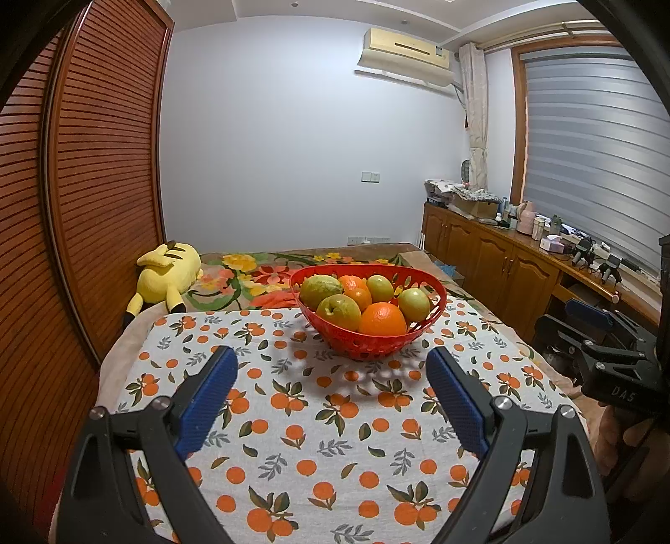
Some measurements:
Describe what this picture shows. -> A gripper with two dark, blue-padded fingers is held over a bed covered with a fruit-print cloth, where a red basket of green and orange fruit sits.
camera to the cluttered wooden sideboard at pixel (523, 260) longer than camera to the red perforated plastic basket at pixel (401, 340)? Write 1 for yes and 0 for no. -> 1
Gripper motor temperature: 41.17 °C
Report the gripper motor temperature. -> The gripper motor temperature is 41.17 °C.
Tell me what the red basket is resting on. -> The white cloth with orange prints
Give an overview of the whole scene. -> The room has pale walls, a slatted reddish-brown wooden door on the left, and a wooden cabinet with items on top beneath a covered window on the right. A basket of fruit sits on a patterned cloth in the middle, with a yellow plush toy behind it to the left. An air conditioner is mounted high on the wall, and a second gripper held by a hand is visible at the right edge.
